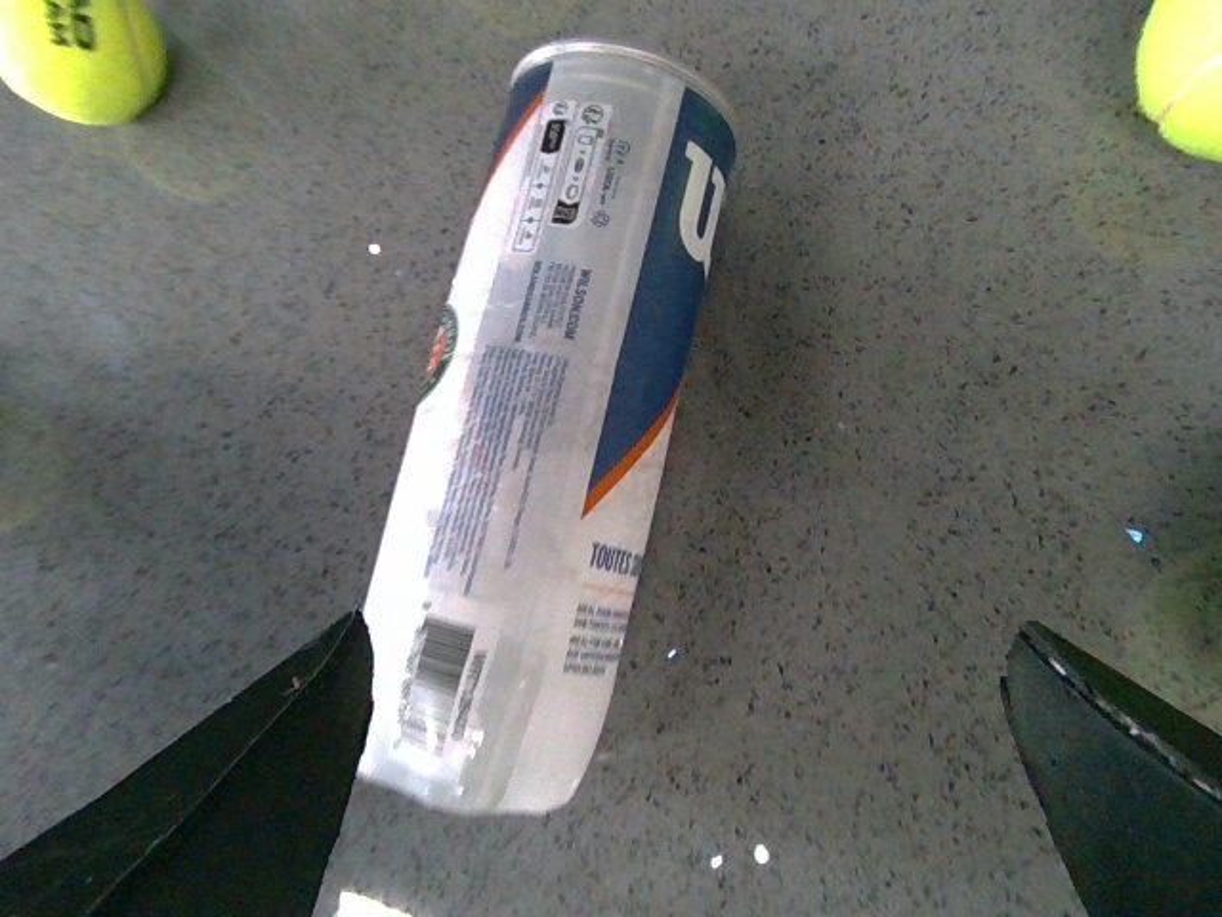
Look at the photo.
(1) How big is the can located at (556, 423) along its longest side, in cm?
Solution: 20.5 centimetres
(2) how wide would u say the can located at (556, 423) is
Measure in cm.
Solution: 7.0 centimetres
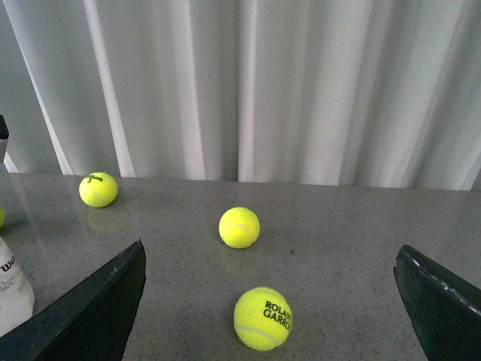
(3) how wide would u say the ball located at (262, 319) is
Measure in cm.
Solution: 6.6 centimetres
